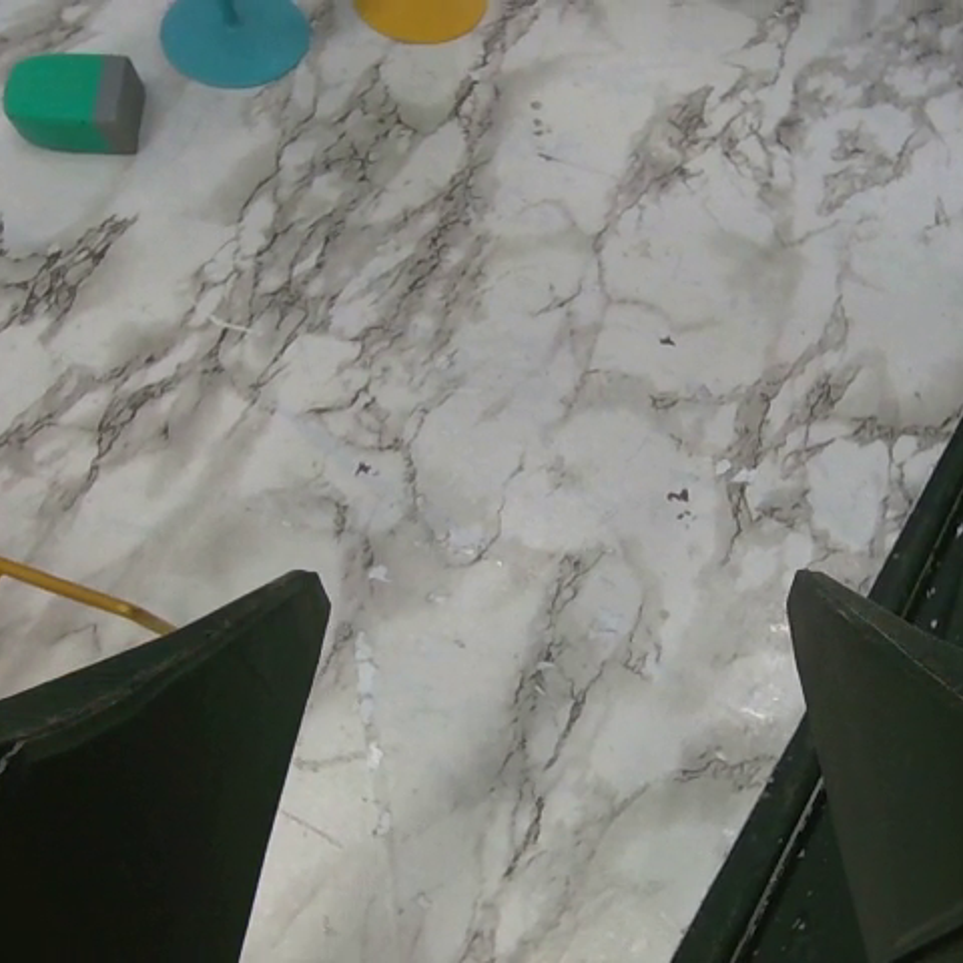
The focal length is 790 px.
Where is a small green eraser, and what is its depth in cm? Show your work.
Position in the image: (71, 101)
Edges: (74, 55), (74, 151)
Size in pixels = 151 - 55 = 96 px
Actual size ≈ 4.5 cm
Depth = focal length · actual size / size in pixels = 790 · 4.5 / 96 = 37.0 cm
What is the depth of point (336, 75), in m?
0.412
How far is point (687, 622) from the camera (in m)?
0.331
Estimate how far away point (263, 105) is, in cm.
39.9
